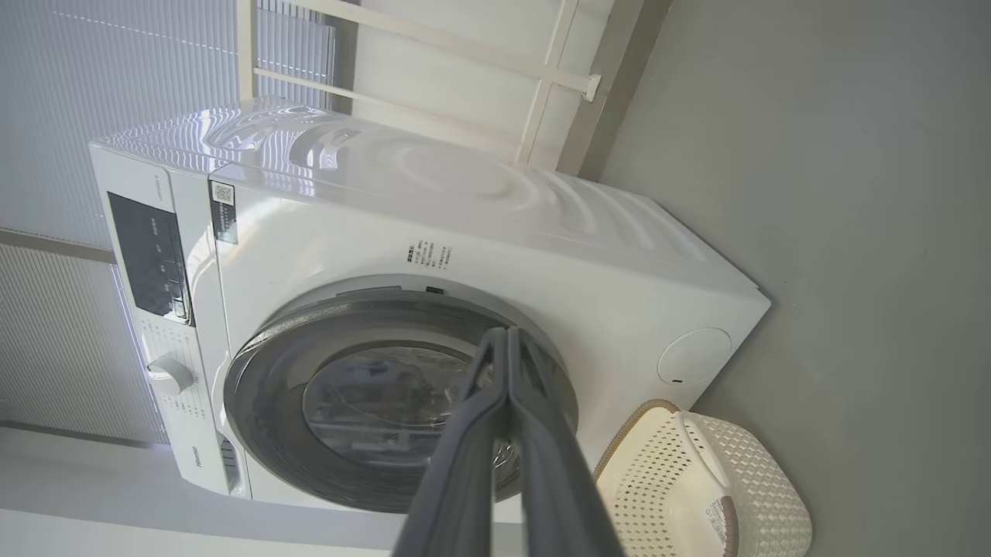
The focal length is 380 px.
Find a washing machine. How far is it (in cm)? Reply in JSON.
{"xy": [335, 242], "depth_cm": 37.6}
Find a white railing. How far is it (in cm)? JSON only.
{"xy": [552, 76], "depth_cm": 100.0}
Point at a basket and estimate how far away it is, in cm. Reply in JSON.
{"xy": [697, 492], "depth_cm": 52.2}
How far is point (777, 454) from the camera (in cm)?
45.0
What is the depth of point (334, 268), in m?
0.391
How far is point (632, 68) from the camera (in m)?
0.911
